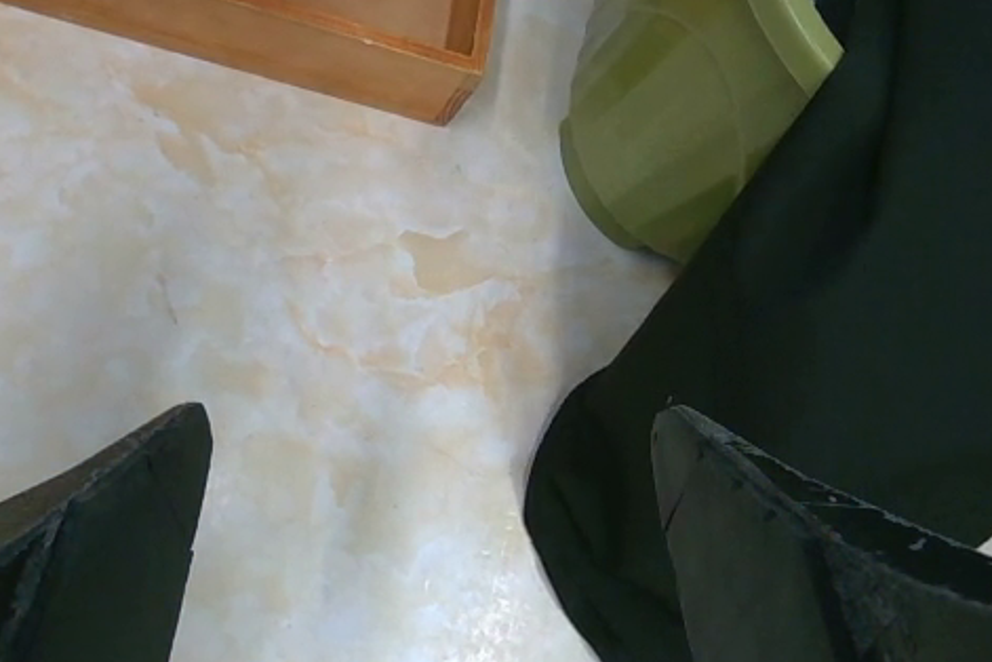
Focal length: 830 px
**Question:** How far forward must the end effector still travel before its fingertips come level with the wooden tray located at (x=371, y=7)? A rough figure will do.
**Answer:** around 26 cm

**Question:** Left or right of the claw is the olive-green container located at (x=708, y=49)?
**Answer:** right

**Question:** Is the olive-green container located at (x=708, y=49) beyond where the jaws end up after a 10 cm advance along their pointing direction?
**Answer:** yes

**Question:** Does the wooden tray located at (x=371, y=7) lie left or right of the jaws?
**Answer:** left

